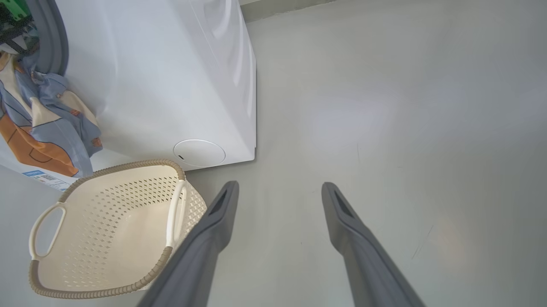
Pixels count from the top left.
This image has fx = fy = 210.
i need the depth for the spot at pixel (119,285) Around 402mm.
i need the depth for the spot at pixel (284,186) Around 458mm.
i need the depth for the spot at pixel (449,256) Around 328mm.
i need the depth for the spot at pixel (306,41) Around 744mm.
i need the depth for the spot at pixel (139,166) Around 404mm.
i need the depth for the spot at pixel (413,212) Around 376mm.
